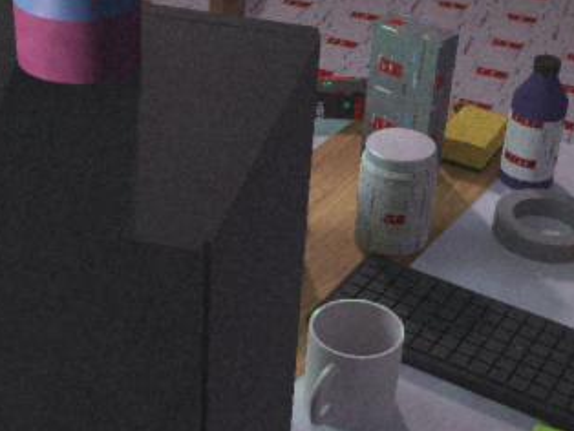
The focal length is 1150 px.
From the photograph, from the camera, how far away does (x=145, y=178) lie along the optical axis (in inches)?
23.29

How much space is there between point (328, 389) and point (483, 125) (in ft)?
1.77

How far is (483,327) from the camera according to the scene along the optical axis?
108.4 cm

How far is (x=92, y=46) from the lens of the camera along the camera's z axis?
0.67 m

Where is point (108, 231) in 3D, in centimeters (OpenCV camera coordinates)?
(-8.5, 0.7, 54.7)

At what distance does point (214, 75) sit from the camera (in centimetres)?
69.8

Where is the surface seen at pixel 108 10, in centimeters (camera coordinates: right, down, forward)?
(-10.3, -11.9, 66.1)

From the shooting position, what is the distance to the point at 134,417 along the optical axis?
60.3 cm

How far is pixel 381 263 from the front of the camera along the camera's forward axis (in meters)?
1.16

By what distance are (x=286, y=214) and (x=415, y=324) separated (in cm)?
37.5

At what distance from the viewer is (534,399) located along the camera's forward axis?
1.01 meters

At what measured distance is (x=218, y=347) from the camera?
1.976 ft

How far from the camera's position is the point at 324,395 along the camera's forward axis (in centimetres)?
97.1

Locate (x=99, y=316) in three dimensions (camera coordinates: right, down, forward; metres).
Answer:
(-0.093, 0.051, 0.573)
